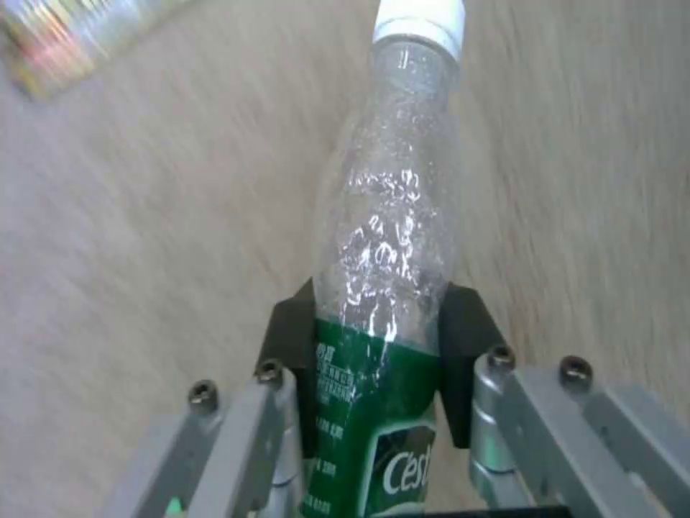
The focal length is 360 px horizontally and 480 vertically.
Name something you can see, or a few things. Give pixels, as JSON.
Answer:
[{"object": "clear bottle", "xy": [388, 288]}]

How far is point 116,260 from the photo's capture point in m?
0.236

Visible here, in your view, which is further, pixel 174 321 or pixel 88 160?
pixel 88 160

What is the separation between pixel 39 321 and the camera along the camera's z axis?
0.768 feet

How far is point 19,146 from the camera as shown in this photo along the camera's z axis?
0.271 metres

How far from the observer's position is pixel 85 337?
8.93 inches

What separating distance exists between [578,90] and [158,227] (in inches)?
10.98

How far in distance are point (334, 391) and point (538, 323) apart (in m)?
0.143

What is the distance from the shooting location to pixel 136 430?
8.21 inches

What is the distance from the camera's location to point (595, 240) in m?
0.197

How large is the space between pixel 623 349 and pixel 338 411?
0.558ft

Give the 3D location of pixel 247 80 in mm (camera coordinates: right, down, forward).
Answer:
(-70, -94, 255)

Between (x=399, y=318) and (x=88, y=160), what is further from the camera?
(x=88, y=160)

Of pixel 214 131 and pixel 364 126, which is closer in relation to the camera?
pixel 364 126

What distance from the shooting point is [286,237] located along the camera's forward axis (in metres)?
0.223

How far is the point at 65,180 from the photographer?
0.845 feet

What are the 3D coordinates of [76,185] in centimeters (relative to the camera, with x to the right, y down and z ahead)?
(-19.5, -3.8, 25.5)

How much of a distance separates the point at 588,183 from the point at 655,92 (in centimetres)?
6.2
